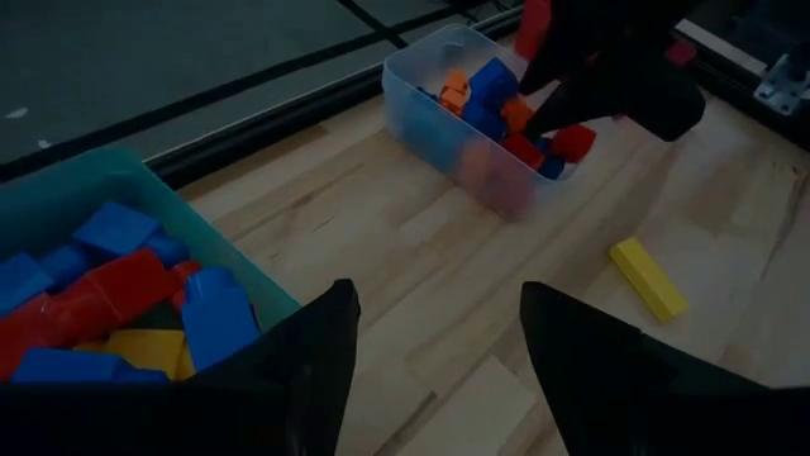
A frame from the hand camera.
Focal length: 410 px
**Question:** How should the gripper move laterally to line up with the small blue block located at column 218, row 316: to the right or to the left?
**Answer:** Left.

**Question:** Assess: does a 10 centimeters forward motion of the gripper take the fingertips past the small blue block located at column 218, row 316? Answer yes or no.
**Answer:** Yes.

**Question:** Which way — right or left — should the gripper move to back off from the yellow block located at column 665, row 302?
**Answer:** Left.

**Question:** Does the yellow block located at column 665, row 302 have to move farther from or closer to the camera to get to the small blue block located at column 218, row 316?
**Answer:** Closer.

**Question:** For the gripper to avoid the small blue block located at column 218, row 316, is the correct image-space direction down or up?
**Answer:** Up.

